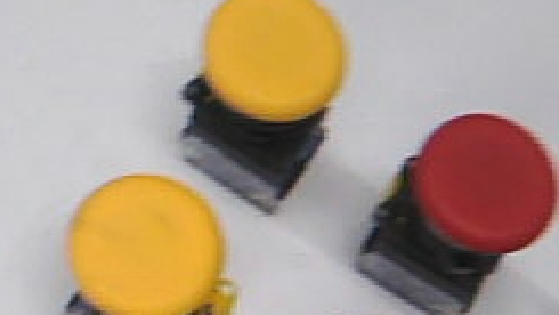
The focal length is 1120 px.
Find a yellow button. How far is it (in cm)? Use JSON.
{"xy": [272, 44], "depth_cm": 28.8}
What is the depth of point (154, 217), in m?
0.270
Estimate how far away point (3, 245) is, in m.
0.337
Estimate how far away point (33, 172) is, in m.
0.345
